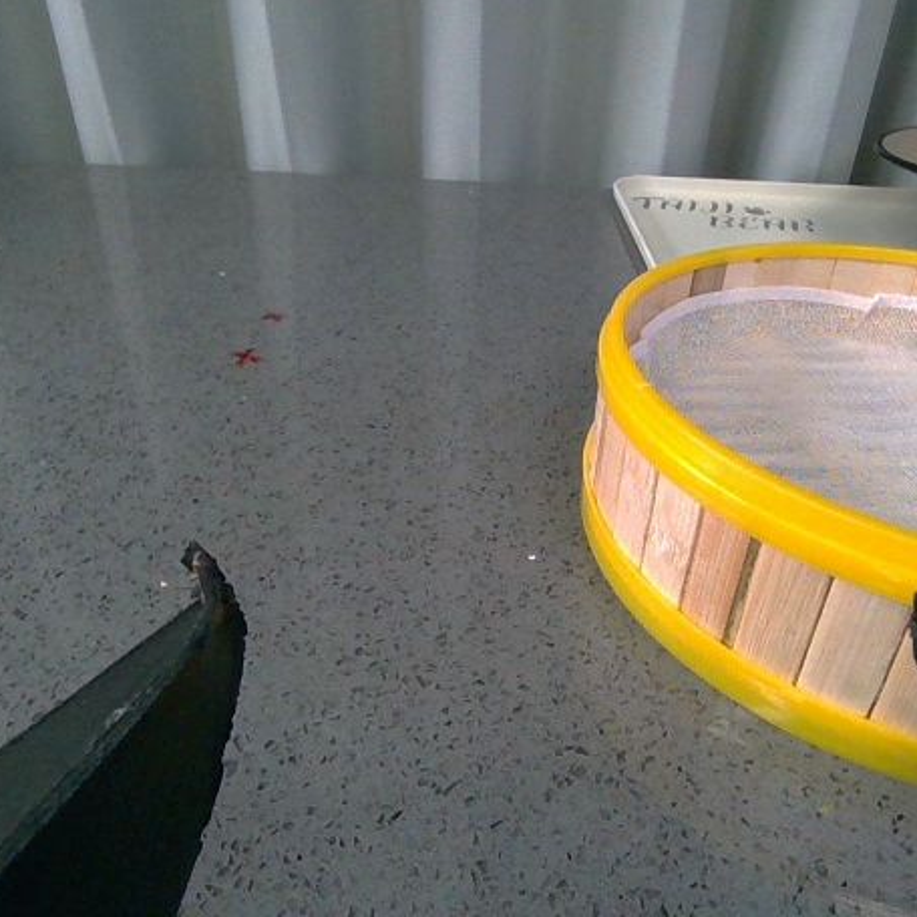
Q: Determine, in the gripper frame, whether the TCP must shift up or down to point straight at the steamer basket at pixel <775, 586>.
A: down
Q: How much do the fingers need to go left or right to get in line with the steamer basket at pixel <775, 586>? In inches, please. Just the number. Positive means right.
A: 2
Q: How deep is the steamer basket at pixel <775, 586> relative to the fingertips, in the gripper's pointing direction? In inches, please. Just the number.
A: 3
